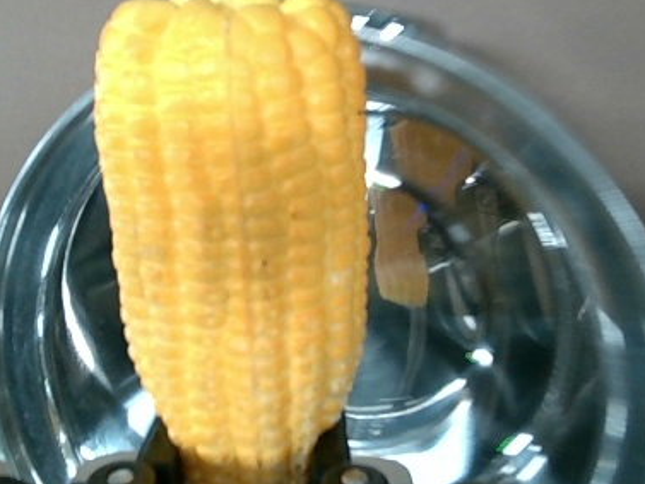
| the corn seen at <238, 272> ↔ the surface at <495, 454> distance | 7 inches. |
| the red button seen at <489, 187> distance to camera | No red button in view. |
